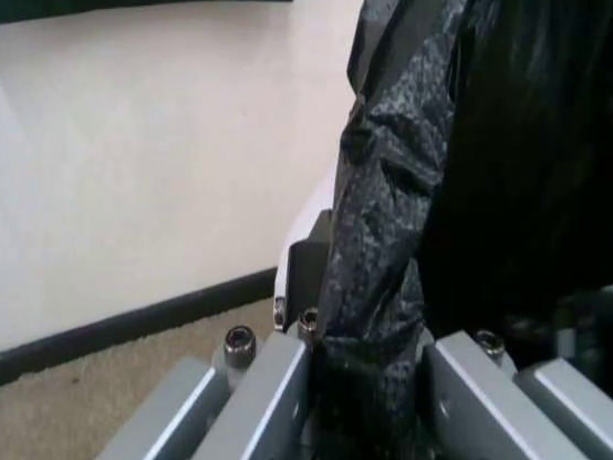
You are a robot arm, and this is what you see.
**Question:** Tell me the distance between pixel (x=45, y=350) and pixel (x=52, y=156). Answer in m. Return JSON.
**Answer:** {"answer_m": 0.273}

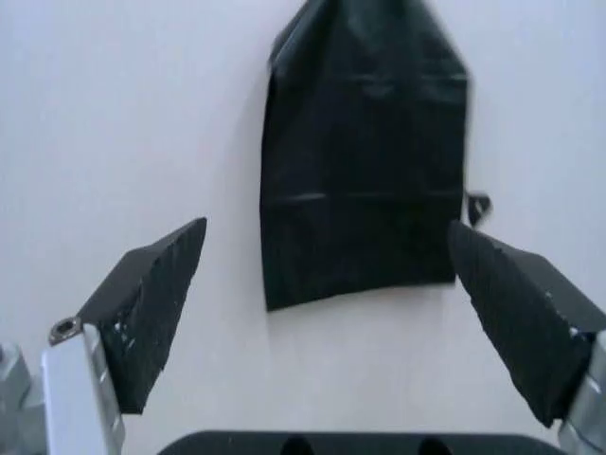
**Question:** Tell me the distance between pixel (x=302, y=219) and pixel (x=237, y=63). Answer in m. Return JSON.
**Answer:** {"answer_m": 0.175}

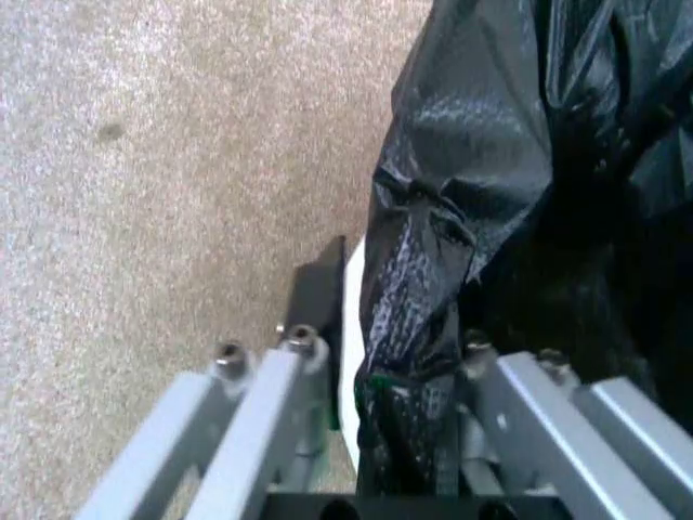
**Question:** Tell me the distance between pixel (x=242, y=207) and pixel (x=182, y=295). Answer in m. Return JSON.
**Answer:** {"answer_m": 0.074}

